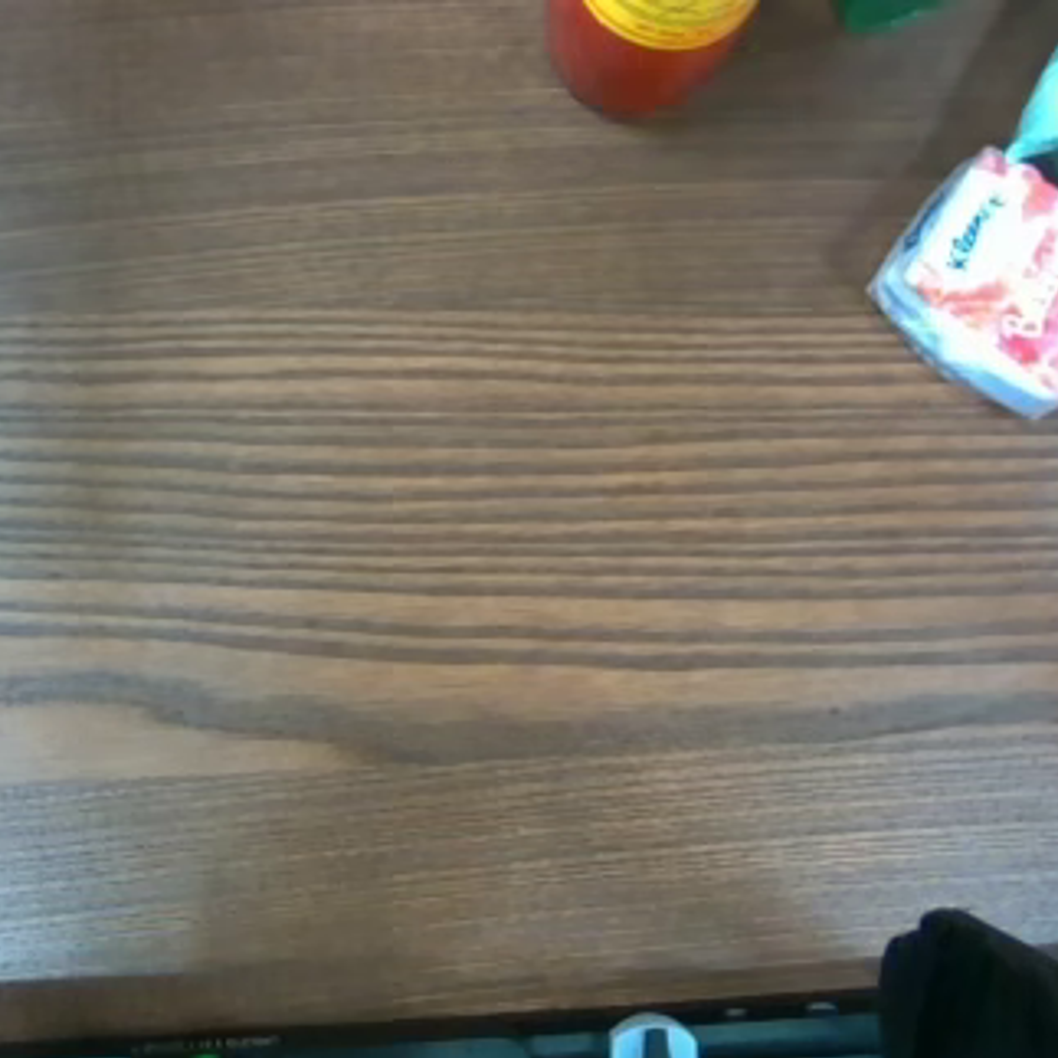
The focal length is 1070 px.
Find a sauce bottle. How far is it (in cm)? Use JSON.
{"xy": [637, 47], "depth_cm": 30.4}
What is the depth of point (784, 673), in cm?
35.5
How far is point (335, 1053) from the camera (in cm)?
32.2
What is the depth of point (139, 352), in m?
0.348
